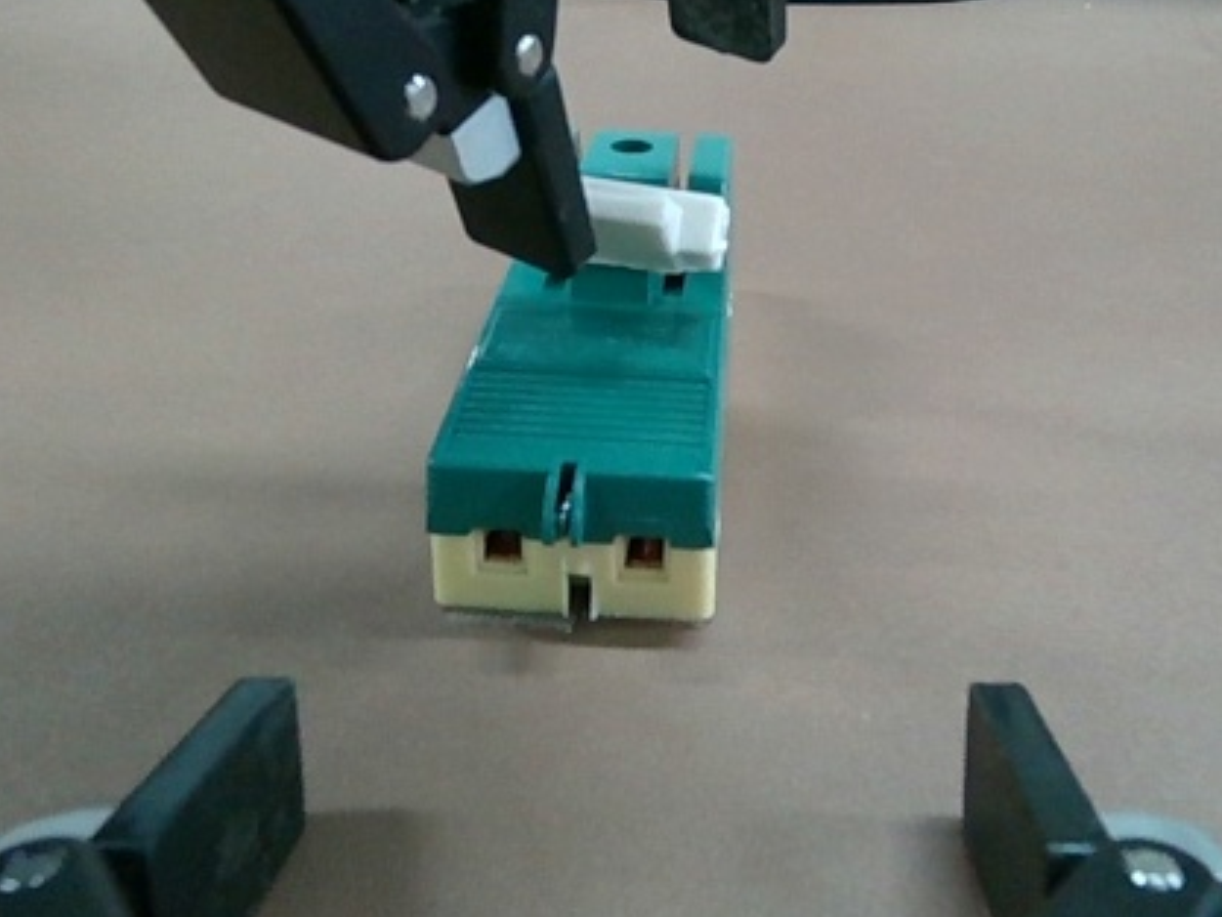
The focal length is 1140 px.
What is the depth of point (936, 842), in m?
0.145
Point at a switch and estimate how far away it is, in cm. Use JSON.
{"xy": [581, 449], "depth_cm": 17.0}
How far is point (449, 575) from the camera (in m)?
0.174
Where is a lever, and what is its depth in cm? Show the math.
Pixel: (654, 227)
Edges: (649, 269), (659, 185)
Span in the image = √((659 - 649)² + (269 - 185)²) = 85 px
Real span ≈ 1.5 cm
Distance from the camera = focal length × real span / span in the image = 1140 × 1.5 / 85 = 20.1 cm
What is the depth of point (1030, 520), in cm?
20.4
